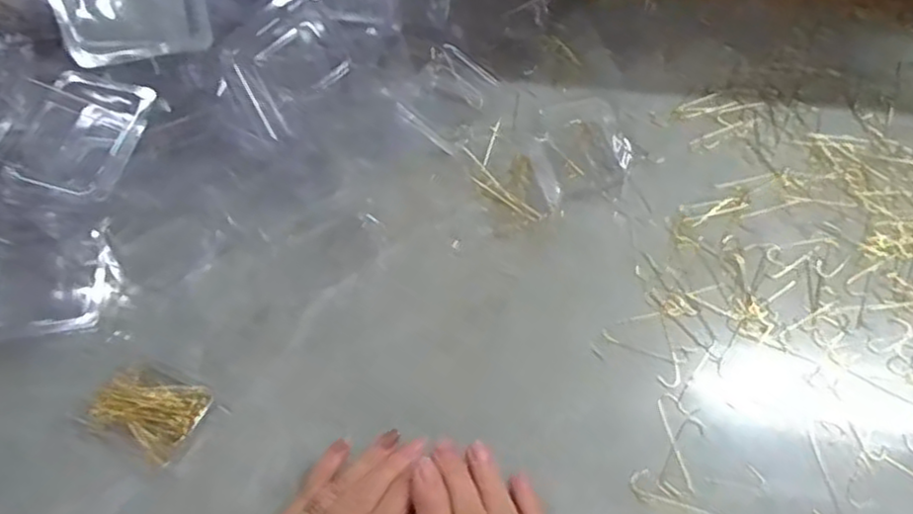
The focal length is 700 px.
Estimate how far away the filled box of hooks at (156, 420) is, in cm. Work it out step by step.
Opposite edges: (102, 384), (192, 433)
True span ≈ 6.5 cm
Span in pixels = √((192 - 102)² + (433 - 384)²) = 102 px
Depth = focal length × true span / span in pixels = 700 × 6.5 / 102 = 44.6 cm
